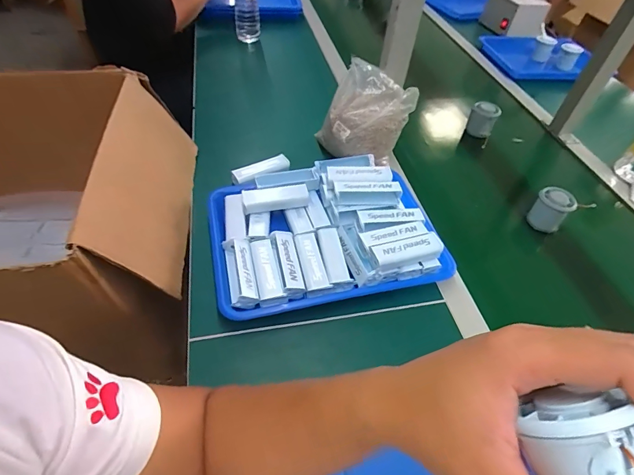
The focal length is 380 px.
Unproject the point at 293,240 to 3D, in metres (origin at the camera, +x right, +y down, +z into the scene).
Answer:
(-0.034, 0.004, 0.562)

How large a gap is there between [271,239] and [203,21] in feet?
2.845

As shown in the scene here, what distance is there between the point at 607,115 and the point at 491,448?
1457 millimetres

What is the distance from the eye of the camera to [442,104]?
76.00 inches

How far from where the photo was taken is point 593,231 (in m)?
0.840

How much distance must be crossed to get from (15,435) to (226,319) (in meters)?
0.284

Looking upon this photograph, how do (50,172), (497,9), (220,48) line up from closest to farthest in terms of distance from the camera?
(50,172) → (220,48) → (497,9)

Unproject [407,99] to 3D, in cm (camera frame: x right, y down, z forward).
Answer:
(15.1, -22.9, 63.5)

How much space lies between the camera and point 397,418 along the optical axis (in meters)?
0.197

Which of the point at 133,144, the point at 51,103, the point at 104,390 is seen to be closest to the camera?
the point at 104,390

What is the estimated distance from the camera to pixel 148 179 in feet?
1.995

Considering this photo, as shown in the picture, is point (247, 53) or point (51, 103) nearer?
point (51, 103)

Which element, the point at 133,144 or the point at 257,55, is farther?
the point at 257,55

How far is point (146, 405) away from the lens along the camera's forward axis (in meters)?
0.287

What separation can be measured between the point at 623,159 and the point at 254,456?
890 mm

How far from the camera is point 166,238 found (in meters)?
0.585

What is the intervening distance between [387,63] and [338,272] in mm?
388

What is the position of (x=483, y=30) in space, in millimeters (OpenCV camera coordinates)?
(597, -744, 1368)

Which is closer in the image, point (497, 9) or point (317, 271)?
point (317, 271)

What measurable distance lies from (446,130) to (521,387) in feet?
6.334

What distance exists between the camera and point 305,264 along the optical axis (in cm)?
53.5

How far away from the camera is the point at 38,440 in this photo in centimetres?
21.7

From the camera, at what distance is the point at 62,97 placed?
662 mm
